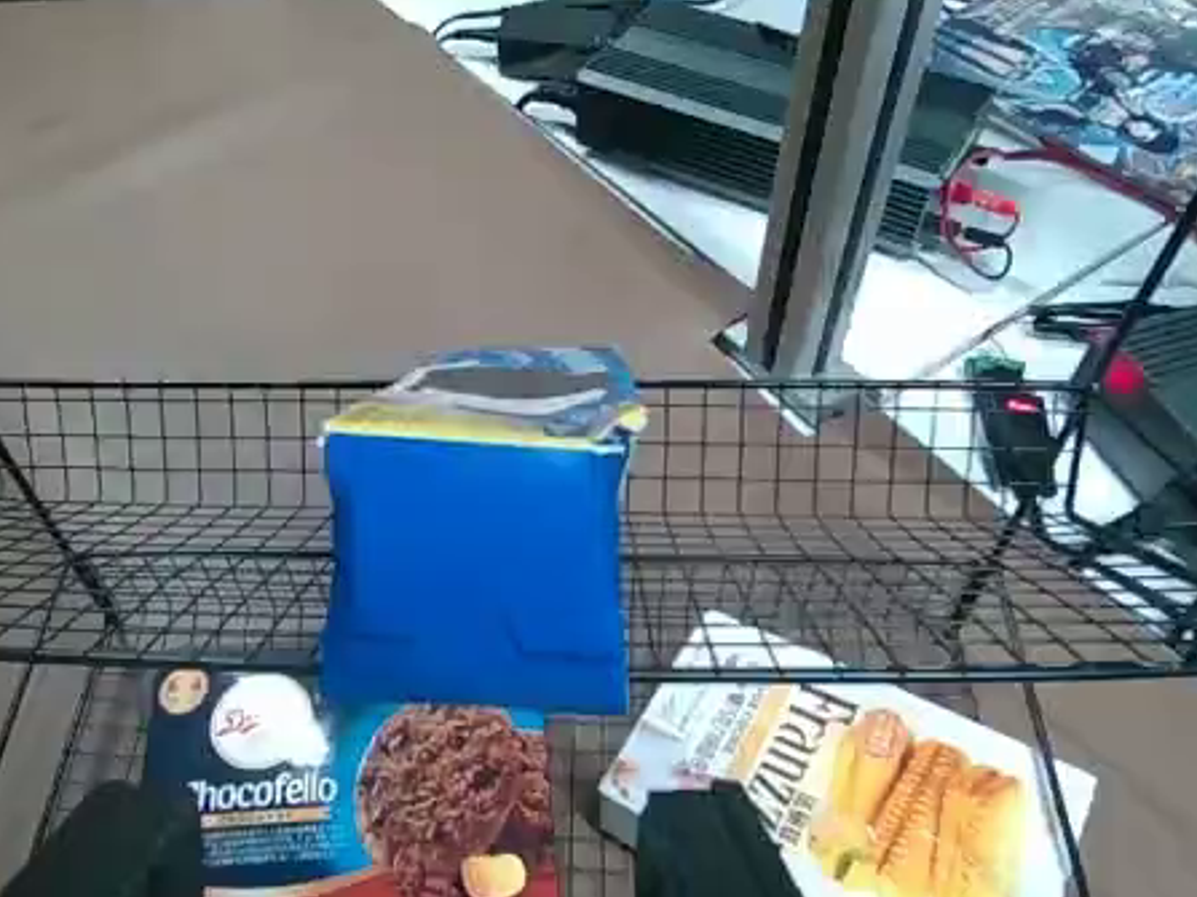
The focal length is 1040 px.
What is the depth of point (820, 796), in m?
0.383
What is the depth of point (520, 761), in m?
0.387
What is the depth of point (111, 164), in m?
0.751
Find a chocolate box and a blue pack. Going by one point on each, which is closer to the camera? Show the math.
Chocolate box: pixel (376, 834), depth ~ 37.1 cm
Blue pack: pixel (475, 472), depth ~ 18.4 cm
Depths: 18.4 < 37.1
Closer: blue pack
